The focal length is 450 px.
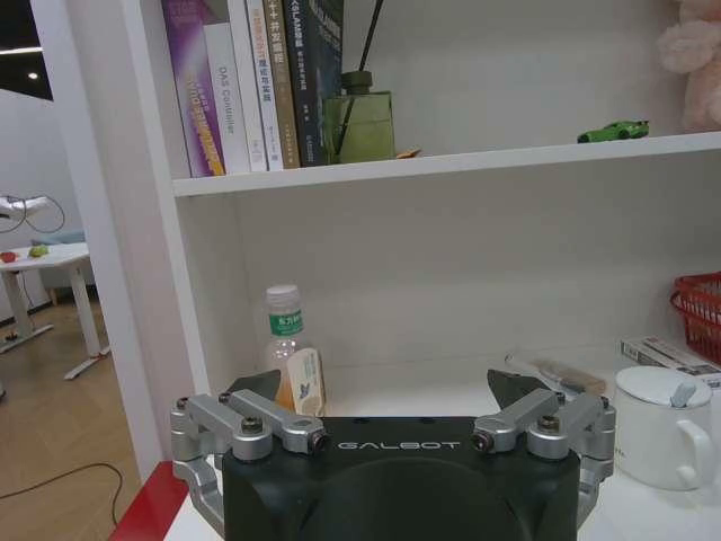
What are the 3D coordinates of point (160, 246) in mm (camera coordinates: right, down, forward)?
(-341, -52, 746)

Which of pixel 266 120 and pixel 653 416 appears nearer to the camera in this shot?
pixel 653 416

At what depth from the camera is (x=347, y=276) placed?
0.755 meters

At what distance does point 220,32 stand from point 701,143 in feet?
1.791

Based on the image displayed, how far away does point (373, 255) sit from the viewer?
29.40 inches

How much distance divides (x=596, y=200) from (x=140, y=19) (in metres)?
0.685

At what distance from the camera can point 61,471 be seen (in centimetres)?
182.5

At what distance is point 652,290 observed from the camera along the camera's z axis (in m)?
0.765

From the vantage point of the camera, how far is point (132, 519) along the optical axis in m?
0.680

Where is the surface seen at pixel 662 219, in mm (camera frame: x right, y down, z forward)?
(502, -97, 736)

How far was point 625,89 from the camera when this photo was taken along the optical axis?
0.688m

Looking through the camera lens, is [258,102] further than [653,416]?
Yes

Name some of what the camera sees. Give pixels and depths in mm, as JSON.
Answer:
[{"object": "bottle", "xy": [287, 361], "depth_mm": 544}]

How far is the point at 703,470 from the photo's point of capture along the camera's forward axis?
1.364ft

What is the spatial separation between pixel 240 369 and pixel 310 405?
16.1 cm

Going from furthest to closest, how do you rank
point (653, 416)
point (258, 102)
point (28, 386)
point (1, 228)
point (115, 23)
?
1. point (1, 228)
2. point (28, 386)
3. point (115, 23)
4. point (258, 102)
5. point (653, 416)

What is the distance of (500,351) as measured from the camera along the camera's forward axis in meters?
0.788

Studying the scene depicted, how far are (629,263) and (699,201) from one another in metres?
0.147
